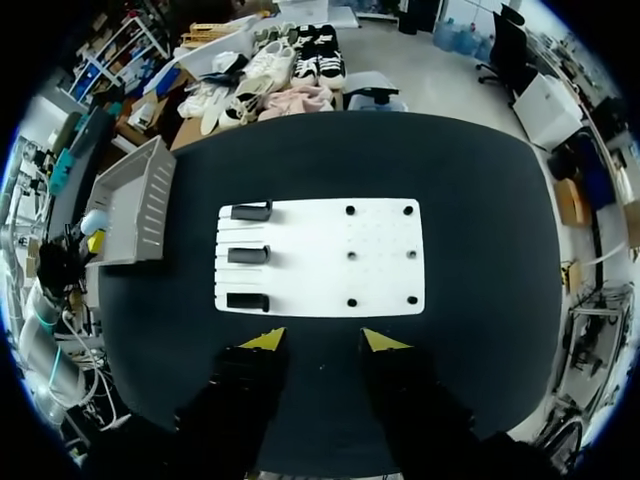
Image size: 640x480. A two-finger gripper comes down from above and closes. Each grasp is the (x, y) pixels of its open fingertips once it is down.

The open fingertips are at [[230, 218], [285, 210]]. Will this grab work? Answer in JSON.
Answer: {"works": true}

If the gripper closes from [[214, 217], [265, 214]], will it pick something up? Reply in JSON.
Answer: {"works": false, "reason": "finger_hits_object"}

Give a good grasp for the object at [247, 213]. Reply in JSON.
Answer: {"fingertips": [[256, 229], [257, 201]]}

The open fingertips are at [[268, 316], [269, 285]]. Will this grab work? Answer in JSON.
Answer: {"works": true}

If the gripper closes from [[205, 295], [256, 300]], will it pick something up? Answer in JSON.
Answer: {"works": false, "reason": "finger_hits_object"}

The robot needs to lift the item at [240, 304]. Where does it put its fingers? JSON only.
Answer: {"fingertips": [[252, 284], [252, 314]]}

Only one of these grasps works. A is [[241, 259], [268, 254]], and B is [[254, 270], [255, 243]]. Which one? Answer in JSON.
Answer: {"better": "B", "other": "too_narrow"}

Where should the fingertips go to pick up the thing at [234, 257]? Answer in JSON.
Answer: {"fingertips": [[254, 242], [254, 272]]}

